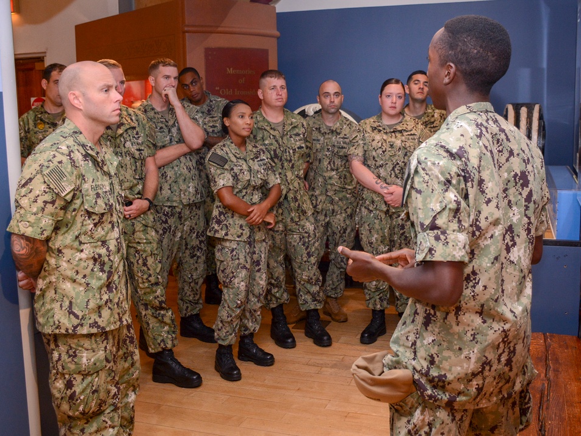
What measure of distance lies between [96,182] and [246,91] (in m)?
3.28

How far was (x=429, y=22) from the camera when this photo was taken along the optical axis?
5363 mm

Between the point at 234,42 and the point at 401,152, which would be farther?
the point at 234,42

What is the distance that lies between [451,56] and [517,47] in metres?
4.18

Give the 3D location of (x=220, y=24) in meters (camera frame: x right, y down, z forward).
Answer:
(-0.59, -1.62, 4.95)

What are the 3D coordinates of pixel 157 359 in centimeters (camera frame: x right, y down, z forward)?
(-74, 79, 331)

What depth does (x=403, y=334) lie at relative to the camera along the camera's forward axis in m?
1.46

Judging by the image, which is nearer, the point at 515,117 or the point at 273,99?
the point at 273,99

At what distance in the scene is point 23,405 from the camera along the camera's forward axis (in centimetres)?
224

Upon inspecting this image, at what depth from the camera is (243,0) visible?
5.22m

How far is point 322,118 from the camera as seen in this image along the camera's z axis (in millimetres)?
4452

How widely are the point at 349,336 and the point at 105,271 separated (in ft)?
7.41

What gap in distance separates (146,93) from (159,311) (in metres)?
3.19

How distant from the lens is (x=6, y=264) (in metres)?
2.16

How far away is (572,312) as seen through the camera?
3302 mm

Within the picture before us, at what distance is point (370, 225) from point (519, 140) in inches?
98.2

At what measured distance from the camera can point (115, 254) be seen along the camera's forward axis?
7.02ft

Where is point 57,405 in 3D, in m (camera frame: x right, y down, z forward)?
(-0.82, 0.66, 2.08)

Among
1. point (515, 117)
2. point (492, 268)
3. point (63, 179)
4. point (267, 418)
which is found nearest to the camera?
point (492, 268)

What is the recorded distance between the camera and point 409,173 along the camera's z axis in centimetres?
133

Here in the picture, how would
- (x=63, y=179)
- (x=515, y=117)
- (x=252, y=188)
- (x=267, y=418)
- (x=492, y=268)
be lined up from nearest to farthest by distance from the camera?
(x=492, y=268), (x=63, y=179), (x=267, y=418), (x=252, y=188), (x=515, y=117)

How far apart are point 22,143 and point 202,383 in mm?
2039

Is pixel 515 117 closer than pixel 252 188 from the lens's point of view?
No
